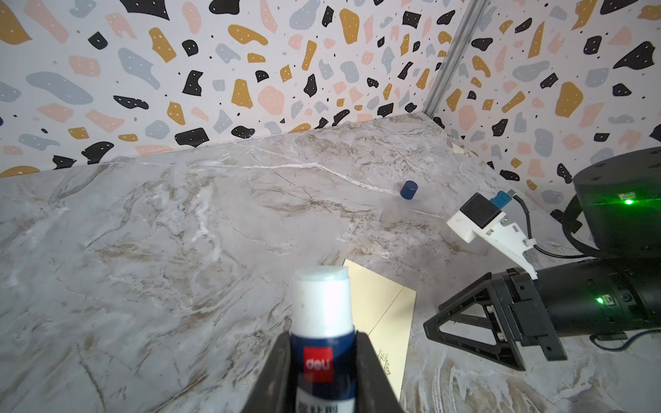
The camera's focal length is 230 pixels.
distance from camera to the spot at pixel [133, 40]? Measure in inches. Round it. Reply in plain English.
From the viewpoint of this photo, the spot at pixel [133, 40] is 13 inches away.
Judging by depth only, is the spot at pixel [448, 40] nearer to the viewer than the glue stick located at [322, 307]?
No.
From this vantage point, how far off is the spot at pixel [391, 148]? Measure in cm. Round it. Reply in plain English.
The depth of the spot at pixel [391, 148] is 55 centimetres.
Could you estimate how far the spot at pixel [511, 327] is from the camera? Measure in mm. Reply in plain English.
The camera sees the spot at pixel [511, 327] at a depth of 188 millimetres.
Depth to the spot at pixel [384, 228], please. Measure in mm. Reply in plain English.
From the viewpoint of this photo, the spot at pixel [384, 228] is 398 millimetres away.
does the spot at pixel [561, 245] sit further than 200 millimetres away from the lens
Yes.
